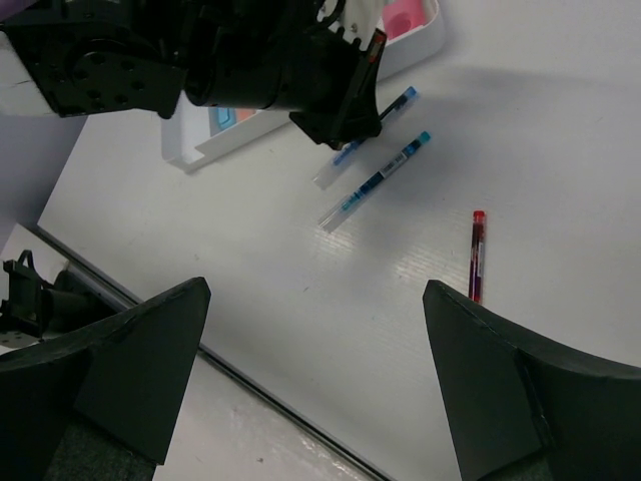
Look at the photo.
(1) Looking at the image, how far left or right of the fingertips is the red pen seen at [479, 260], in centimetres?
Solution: Right 13.2 cm.
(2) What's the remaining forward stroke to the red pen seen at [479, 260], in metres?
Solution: About 0.119 m.
